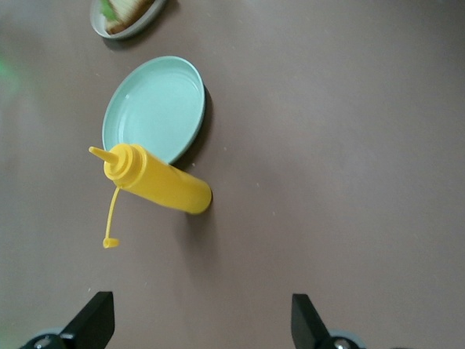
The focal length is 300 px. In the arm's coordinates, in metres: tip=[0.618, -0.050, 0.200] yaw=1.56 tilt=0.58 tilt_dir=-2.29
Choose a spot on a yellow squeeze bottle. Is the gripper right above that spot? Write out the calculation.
Yellow squeeze bottle: pixel (137, 172)
Spot straight below the gripper: (294, 281)
Gap right in the image ≈ -0.100 m
Gap up in the image ≈ 0.103 m
Image right, in the arm's axes = (cos(yaw), sin(yaw)) = (cos(1.56), sin(1.56)) = (0.011, 1.000)
Image up, in the arm's axes = (-sin(yaw), cos(yaw)) = (-1.000, 0.011)
Move = gap right · image right + gap up · image up = -0.100 · (0.011, 1.000) + 0.103 · (-1.000, 0.011) = (-0.104, -0.099) m
Goal = tip + move = (0.618, -0.050) + (-0.104, -0.099) = (0.514, -0.149) m
Length of the move = √((-0.104)² + (-0.099)²) = 0.144 m
Lined up (within 0.02 m)? 0.144 ≥ 0.02, so no
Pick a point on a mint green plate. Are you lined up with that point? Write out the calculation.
Mint green plate: pixel (154, 113)
Spot straight below the gripper: (294, 281)
Gap right in the image ≈ -0.207 m
Gap up in the image ≈ 0.259 m
Image right, in the arm's axes = (cos(yaw), sin(yaw)) = (cos(1.56), sin(1.56)) = (0.011, 1.000)
Image up, in the arm's axes = (-sin(yaw), cos(yaw)) = (-1.000, 0.011)
Move = gap right · image right + gap up · image up = -0.207 · (0.011, 1.000) + 0.259 · (-1.000, 0.011) = (-0.261, -0.204) m
Goal = tip + move = (0.618, -0.050) + (-0.261, -0.204) = (0.357, -0.254) m
Length of the move = √((-0.261)² + (-0.204)²) = 0.331 m
Lined up (within 0.02 m)? 0.331 ≥ 0.02, so no
